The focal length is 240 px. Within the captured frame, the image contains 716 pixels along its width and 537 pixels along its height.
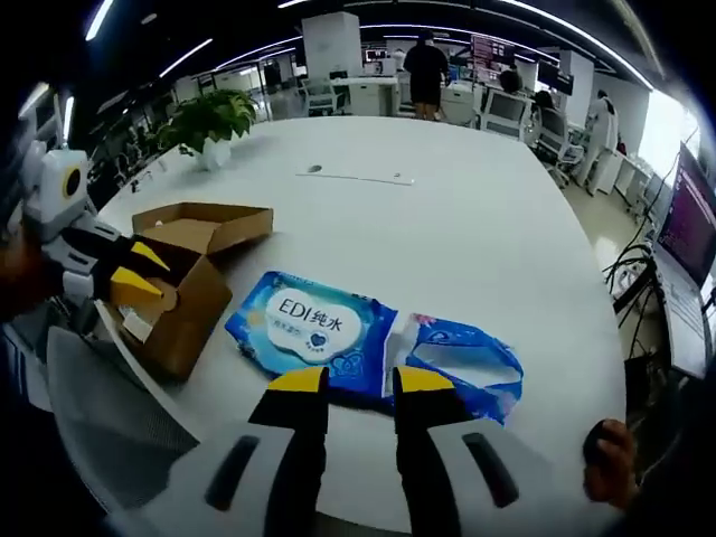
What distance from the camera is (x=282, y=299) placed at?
0.264 m

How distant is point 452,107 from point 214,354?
3.155 metres

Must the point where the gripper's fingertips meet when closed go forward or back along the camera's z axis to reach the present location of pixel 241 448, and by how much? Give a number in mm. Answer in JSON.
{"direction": "back", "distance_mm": 82}

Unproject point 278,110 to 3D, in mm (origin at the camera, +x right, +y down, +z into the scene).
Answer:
(-1797, -3436, 4207)

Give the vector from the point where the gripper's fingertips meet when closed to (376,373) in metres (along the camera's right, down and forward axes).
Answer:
(0.005, 0.047, 0.078)

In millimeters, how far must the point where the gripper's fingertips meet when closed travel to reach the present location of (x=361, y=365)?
95

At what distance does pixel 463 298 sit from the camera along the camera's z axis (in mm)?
292

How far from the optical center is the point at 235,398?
21.8 centimetres

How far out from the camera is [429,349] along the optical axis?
20.3cm

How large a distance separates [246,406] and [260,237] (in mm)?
290

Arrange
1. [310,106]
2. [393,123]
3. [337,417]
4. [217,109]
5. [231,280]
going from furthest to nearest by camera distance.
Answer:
[310,106] → [393,123] → [217,109] → [231,280] → [337,417]

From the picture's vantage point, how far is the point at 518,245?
348 mm

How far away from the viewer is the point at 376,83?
93.90 inches

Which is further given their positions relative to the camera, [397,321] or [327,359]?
[397,321]

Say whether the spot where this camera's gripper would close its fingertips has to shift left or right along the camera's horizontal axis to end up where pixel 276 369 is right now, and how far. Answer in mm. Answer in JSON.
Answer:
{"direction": "left", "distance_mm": 95}

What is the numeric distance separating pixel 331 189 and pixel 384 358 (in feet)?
1.263

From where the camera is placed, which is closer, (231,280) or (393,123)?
(231,280)

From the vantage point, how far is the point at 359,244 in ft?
1.221

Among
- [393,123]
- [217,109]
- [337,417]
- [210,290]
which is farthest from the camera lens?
[393,123]

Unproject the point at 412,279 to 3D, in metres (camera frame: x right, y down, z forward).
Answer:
(0.074, 0.020, 0.320)

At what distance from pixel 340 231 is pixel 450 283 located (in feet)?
0.650

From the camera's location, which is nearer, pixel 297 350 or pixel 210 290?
pixel 297 350

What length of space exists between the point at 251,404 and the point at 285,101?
5.677 metres

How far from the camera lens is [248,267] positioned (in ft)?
1.166

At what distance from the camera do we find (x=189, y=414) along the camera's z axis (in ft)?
0.644

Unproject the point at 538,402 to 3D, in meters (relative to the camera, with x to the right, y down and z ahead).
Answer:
(0.214, 0.164, 0.182)

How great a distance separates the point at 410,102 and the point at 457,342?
311.7 cm
